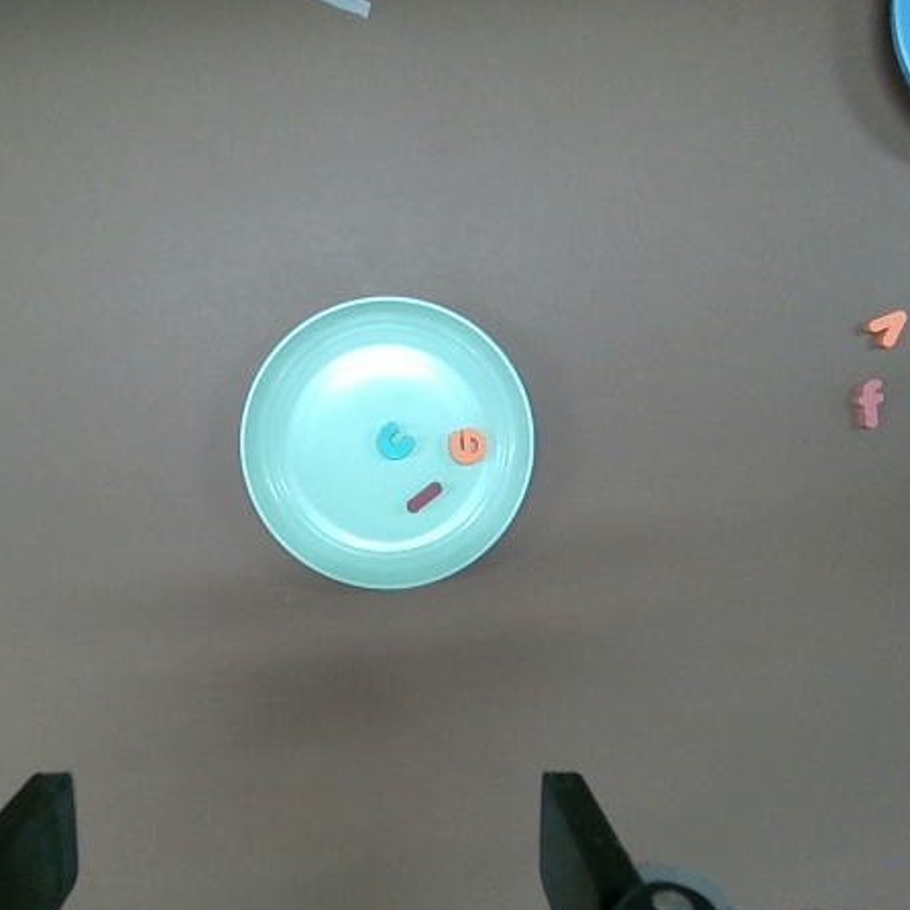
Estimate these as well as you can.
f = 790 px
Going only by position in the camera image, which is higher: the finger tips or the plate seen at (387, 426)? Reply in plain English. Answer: In the camera image, the plate seen at (387, 426) appears higher than the finger tips.
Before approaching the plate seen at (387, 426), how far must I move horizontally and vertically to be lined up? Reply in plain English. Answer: 28 mm right and 73 mm up to line up with the plate seen at (387, 426).
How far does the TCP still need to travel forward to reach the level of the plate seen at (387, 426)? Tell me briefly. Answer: Approx. 391 mm.
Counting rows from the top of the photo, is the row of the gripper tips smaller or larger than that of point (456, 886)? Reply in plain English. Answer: The row number is smaller for the gripper tips.
